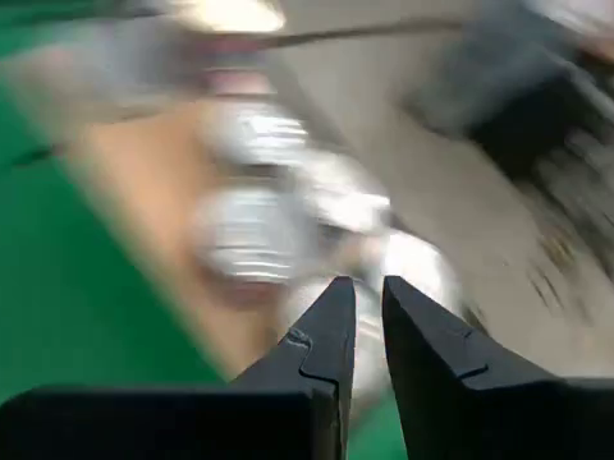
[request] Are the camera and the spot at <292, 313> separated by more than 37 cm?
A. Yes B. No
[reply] B
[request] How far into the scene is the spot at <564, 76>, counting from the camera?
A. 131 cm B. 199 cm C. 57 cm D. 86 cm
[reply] B
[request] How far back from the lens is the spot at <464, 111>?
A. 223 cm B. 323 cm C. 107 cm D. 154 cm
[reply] A
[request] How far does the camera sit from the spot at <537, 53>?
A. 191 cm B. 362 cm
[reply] A
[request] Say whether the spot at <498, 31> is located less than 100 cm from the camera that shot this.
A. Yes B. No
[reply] B
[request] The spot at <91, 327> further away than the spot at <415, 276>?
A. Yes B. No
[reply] A
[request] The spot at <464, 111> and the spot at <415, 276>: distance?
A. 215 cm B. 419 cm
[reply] A
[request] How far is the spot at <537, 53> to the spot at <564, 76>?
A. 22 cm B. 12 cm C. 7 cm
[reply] A
